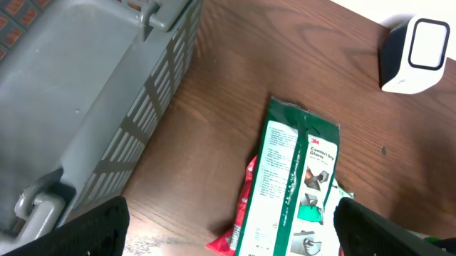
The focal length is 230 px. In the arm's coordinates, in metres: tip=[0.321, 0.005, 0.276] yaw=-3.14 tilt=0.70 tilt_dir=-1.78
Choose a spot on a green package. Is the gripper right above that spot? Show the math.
Green package: at (282, 230)
Spot straight below the gripper: (197, 188)
Offset right in the picture ≈ 0.122 m
Offset up in the picture ≈ -0.057 m
Picture right, in the arm's axes = (cos(yaw), sin(yaw)) = (cos(-3.14), sin(-3.14)) = (-1.000, -0.002)
Picture up, in the arm's axes = (-sin(yaw), cos(yaw)) = (0.002, -1.000)
Move = offset right × picture right + offset up × picture up = 0.122 × (-1.000, -0.002) + (-0.057) × (0.002, -1.000) = (-0.122, 0.057) m
New position = tip + move = (0.321, 0.005) + (-0.122, 0.057) = (0.199, 0.062) m
Distance to move = √((-0.122)² + 0.057²) = 0.135 m
Lined up (within 0.02 m)? 0.135 ≥ 0.02, so no
